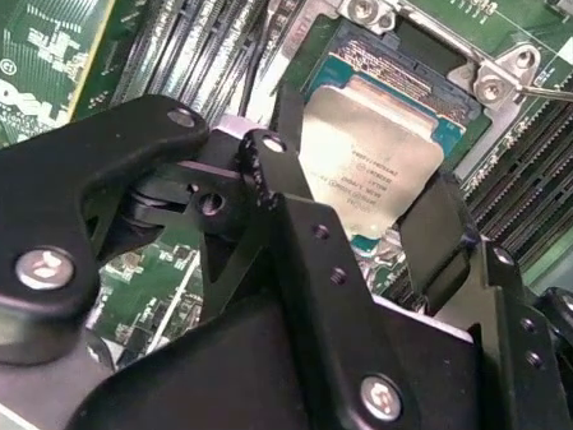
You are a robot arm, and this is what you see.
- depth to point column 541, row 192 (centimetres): 17.0
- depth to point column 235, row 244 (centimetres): 11.1
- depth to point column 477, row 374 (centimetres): 8.4
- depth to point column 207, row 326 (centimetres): 7.2
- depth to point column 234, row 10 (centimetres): 14.8
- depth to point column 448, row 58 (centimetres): 14.8
